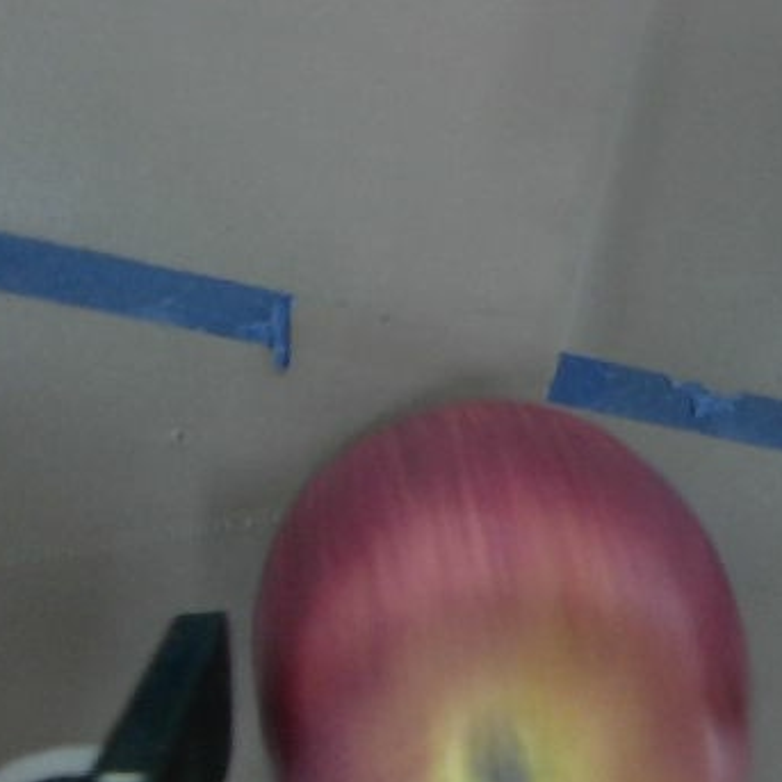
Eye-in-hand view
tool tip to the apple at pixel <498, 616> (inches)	1
